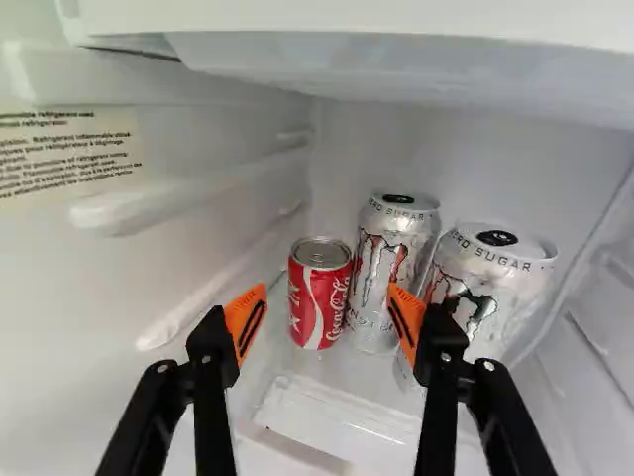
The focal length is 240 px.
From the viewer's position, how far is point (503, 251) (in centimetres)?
12.8

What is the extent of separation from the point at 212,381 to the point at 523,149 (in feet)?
1.17

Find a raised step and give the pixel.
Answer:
[331, 420]

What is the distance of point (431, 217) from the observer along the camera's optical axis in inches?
6.48

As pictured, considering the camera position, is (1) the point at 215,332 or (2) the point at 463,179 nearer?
(1) the point at 215,332

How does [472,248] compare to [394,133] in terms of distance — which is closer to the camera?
[472,248]

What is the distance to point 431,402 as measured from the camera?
0.321 feet

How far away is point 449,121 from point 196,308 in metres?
0.32

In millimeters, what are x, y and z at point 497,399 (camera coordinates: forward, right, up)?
(97, 71, -63)

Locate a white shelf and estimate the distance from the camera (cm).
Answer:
(376,64), 7.2 cm

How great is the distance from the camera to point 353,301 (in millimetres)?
205

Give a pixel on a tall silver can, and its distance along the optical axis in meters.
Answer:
(374, 289), 0.185 meters

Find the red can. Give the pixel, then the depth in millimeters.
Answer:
(319, 297), 198 millimeters

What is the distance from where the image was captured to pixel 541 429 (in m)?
0.30

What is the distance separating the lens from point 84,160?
0.321 ft

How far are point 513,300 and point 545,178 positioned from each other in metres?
0.23

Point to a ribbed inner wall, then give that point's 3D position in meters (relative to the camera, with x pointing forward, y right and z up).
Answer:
(213, 182), at (0.171, -0.083, 0.048)

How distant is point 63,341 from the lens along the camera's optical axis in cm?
10.5

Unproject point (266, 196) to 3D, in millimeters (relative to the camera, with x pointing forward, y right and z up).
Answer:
(246, -63, 54)

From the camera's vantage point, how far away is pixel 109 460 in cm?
7.6

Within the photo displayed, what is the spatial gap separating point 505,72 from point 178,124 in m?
0.15

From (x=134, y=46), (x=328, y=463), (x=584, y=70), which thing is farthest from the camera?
(x=328, y=463)
